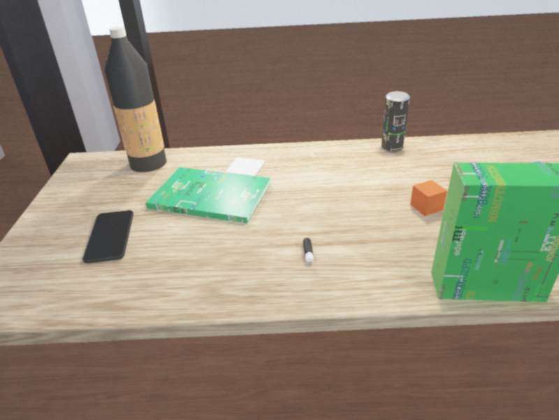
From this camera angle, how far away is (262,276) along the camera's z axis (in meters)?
0.738

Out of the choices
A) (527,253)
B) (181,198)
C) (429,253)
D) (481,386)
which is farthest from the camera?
(481,386)

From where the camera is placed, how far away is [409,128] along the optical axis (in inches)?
105.24

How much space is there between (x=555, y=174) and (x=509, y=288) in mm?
181

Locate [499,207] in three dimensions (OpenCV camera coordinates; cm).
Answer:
(28.5, -0.3, 57.9)

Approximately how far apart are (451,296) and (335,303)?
17.5cm

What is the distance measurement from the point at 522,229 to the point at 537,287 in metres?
0.116

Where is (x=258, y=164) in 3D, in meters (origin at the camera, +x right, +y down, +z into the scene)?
(-0.050, -0.106, 1.044)

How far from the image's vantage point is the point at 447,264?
2.102 ft

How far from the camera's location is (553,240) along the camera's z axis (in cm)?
60.1

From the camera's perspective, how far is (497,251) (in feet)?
2.033

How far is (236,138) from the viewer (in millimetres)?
2654

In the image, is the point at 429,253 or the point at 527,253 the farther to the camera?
the point at 429,253

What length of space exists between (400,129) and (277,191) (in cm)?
33.2

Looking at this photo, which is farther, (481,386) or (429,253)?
(481,386)

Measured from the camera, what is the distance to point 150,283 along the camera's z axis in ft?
2.417

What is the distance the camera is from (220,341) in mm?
1437

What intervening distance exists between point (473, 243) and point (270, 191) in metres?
0.452

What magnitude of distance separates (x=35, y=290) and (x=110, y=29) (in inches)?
20.61

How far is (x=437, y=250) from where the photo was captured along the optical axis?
0.689 metres

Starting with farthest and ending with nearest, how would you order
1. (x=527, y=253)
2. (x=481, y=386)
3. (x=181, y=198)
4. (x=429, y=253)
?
1. (x=481, y=386)
2. (x=181, y=198)
3. (x=429, y=253)
4. (x=527, y=253)

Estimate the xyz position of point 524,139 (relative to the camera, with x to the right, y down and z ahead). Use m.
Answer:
(0.604, -0.173, 1.098)
